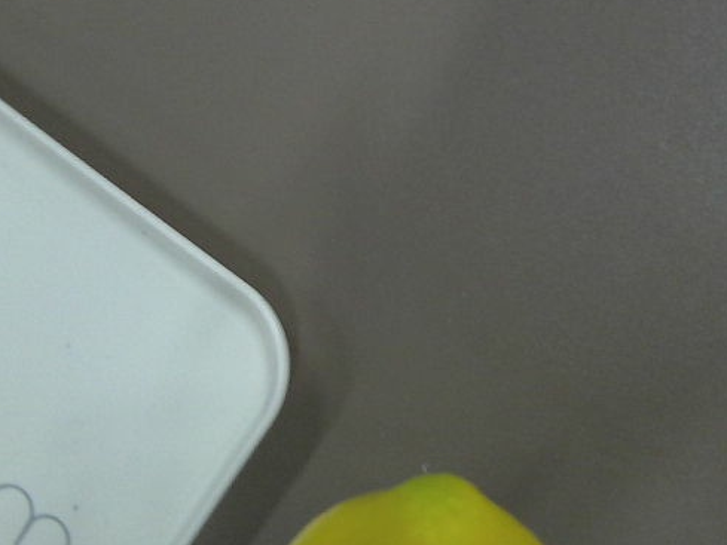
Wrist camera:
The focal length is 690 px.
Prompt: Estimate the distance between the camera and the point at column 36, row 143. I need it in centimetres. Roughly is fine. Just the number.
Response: 27

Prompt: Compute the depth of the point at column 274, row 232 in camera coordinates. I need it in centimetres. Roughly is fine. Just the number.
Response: 25

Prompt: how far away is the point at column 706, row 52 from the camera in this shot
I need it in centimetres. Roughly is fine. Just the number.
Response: 23

